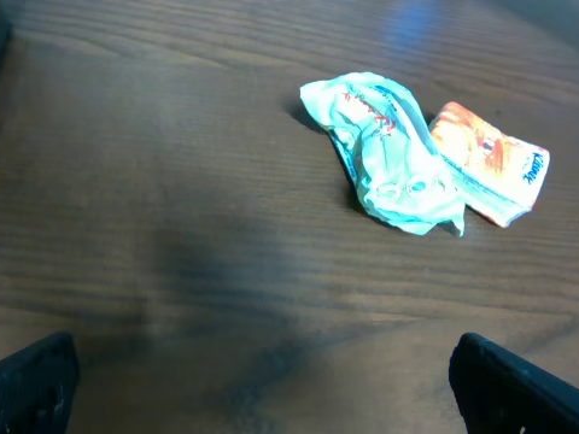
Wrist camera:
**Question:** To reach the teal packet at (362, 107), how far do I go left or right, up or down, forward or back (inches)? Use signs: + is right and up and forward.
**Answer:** [2, 1, 6]

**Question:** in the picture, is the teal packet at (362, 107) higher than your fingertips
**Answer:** yes

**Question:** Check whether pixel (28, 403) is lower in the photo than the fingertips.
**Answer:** yes

